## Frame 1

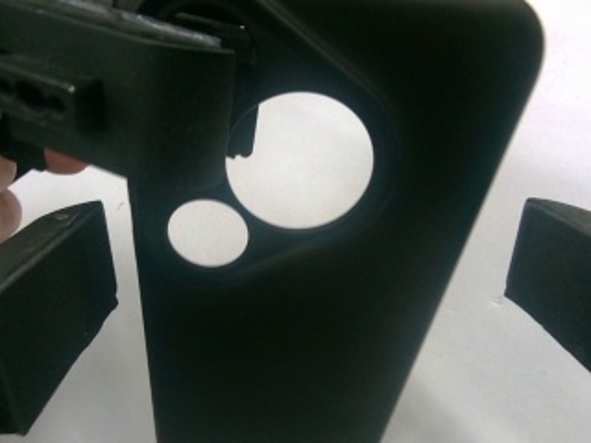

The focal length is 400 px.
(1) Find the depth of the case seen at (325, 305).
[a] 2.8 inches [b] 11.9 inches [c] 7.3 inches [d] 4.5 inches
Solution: d
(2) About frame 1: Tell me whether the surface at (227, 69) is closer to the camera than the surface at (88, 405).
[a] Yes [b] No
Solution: a
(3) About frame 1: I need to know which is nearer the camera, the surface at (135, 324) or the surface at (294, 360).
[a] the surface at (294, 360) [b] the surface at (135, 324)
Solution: a
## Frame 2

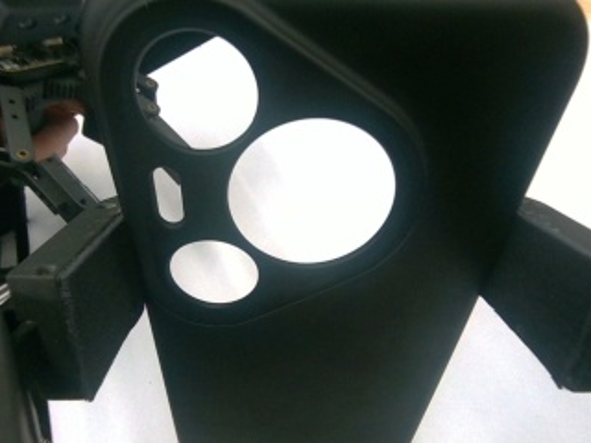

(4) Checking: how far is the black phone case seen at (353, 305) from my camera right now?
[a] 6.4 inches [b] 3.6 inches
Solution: b
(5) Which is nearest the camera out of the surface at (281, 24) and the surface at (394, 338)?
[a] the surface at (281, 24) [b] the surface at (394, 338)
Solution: a
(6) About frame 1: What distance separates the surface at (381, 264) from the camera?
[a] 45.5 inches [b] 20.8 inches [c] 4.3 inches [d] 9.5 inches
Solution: c
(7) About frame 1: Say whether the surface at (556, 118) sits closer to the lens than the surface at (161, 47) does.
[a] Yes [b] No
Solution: b
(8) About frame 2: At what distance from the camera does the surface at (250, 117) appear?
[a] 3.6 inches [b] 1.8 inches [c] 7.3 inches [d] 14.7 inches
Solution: d
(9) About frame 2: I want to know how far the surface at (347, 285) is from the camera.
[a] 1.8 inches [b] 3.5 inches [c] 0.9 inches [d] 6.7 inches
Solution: b
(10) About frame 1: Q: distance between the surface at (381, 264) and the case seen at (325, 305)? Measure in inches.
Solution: 0.8 inches
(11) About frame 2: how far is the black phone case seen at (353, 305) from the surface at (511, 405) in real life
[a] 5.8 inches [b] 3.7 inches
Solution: a
